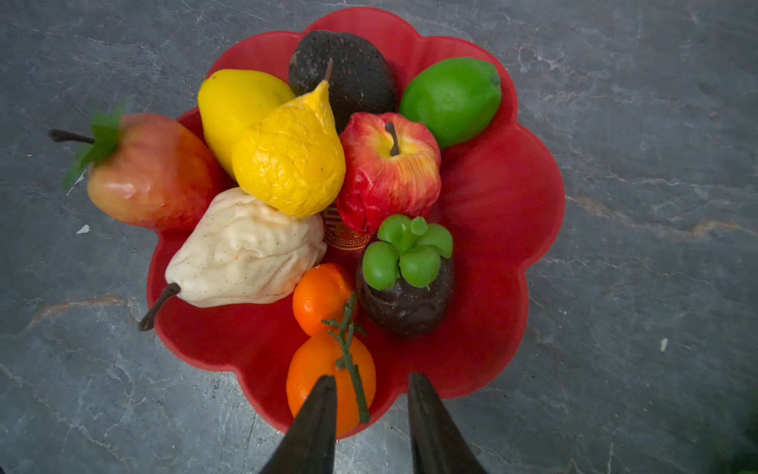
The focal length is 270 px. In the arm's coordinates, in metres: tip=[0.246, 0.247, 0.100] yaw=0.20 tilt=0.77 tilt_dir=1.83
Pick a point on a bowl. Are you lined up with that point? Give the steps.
Bowl: at (512, 205)
Spot straight below the gripper: (371, 369)
Offset right in the image ≈ 0.089 m
Offset up in the image ≈ 0.087 m
Image right, in the arm's axes = (cos(yaw), sin(yaw)) = (cos(0.20), sin(0.20)) = (0.980, 0.199)
Image up, in the arm's axes = (-sin(yaw), cos(yaw)) = (-0.199, 0.980)
Move = offset right × image right + offset up × image up = 0.089 × (0.980, 0.199) + 0.087 × (-0.199, 0.980) = (0.070, 0.103) m
New position = tip + move = (0.246, 0.247) + (0.070, 0.103) = (0.316, 0.350) m
Distance to move = √(0.070² + 0.103²) = 0.125 m
Lined up (within 0.02 m)? 0.125 ≥ 0.02, so no
